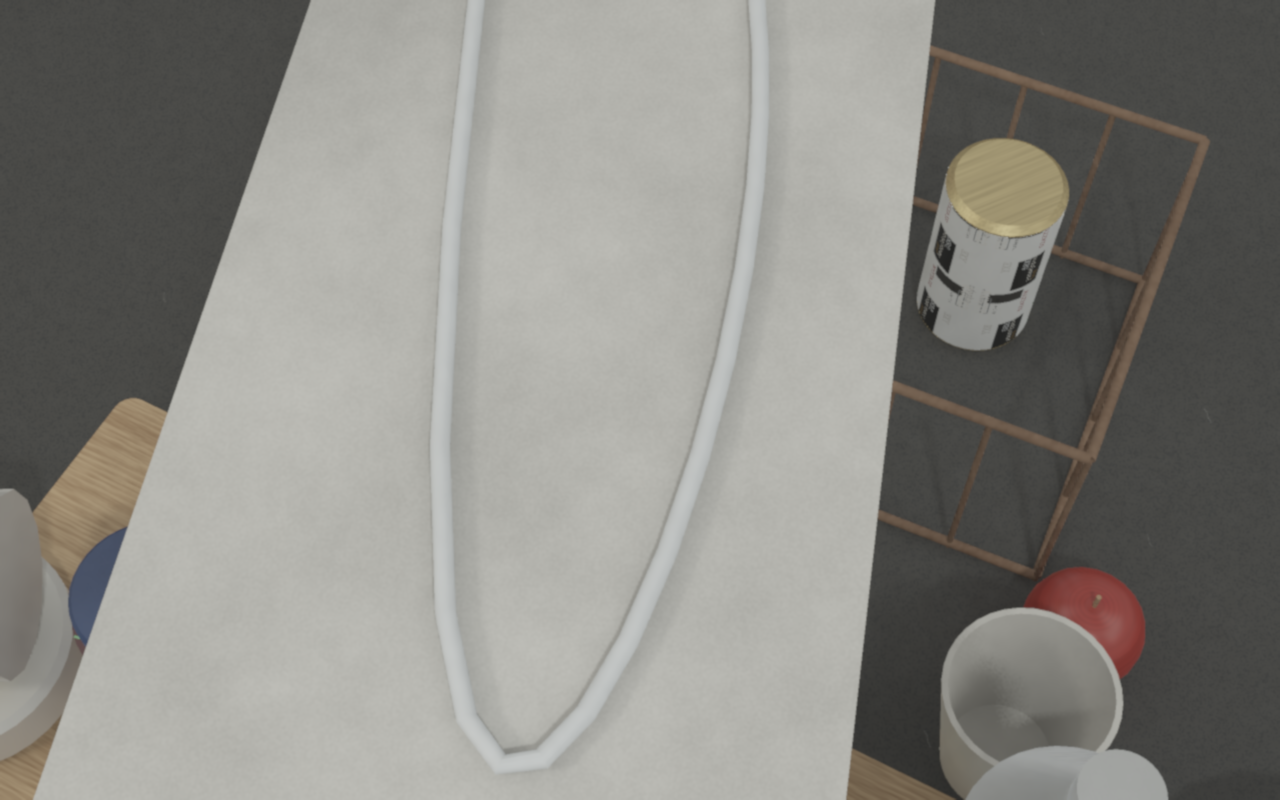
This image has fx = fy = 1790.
Q: What depth would a depth sensor at the camera report for the spot at pixel (209, 673)? [millimeters]
A: Estimated at 357 millimeters.
Q: Between the can @ (991, 242) and the spot at pixel (61, 440), what's the distance? [millimeters]
A: 531 millimeters or so.
Q: Which lies at the greater depth: the spot at pixel (795, 606) or the can @ (991, 242)?
A: The can @ (991, 242) is the more distant one.
Q: When you look at this picture and think about how far things are from the camera, which would you say is nearer, the cup @ (1023, 692) or the spot at pixel (907, 299)?
A: Going with the cup @ (1023, 692).
